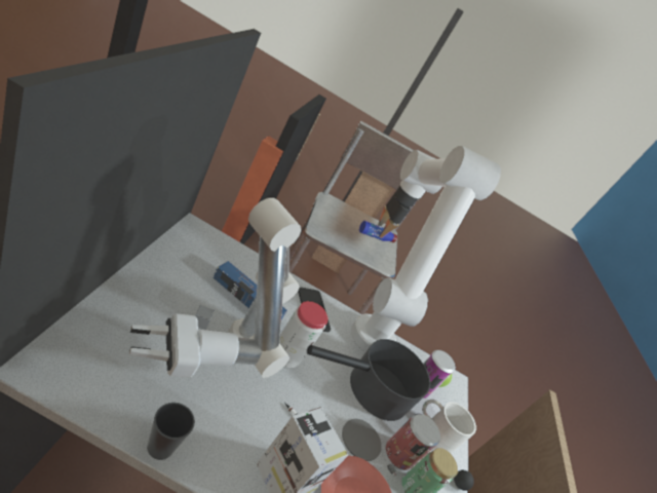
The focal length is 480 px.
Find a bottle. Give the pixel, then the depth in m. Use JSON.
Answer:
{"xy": [376, 231], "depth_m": 1.525}

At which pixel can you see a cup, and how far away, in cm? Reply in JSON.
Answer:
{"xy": [169, 425], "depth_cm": 84.1}

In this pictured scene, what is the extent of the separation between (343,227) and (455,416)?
1135mm

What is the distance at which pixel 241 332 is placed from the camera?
1062mm

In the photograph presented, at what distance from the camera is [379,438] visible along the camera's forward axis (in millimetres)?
1070

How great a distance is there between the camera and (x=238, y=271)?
1.214 m

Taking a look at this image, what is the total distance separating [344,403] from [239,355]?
335mm

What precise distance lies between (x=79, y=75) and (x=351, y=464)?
0.833 m

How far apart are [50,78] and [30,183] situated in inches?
5.59

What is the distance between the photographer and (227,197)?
9.027 feet

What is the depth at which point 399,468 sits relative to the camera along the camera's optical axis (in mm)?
1032

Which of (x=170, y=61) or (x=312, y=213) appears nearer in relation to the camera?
(x=170, y=61)

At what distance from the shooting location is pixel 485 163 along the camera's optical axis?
111.3 centimetres

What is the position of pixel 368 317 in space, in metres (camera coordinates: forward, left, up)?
(1.325, -0.109, -0.196)

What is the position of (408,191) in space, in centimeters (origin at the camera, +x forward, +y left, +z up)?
(142.4, -23.5, 16.2)

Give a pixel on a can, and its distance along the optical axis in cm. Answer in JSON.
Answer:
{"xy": [413, 442], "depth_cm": 99.0}

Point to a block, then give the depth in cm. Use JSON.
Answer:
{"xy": [203, 316], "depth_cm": 105.7}

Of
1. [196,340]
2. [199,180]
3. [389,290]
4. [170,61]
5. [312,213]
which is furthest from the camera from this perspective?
[312,213]

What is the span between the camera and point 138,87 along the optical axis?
0.726 meters

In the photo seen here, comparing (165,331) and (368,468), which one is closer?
(165,331)

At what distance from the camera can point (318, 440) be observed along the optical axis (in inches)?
31.36
